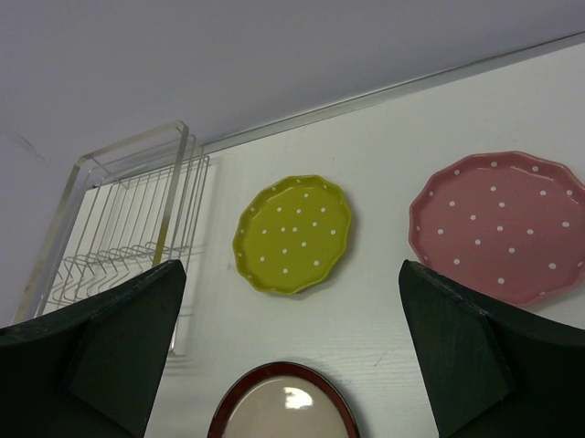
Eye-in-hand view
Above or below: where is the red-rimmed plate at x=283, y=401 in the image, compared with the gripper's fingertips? below
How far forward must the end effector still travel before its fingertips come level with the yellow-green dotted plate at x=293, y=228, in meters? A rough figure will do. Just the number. 0.27
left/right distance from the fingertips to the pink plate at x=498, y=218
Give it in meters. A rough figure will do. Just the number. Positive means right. +0.25
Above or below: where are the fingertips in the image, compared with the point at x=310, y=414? above
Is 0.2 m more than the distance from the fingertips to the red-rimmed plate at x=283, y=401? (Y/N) N
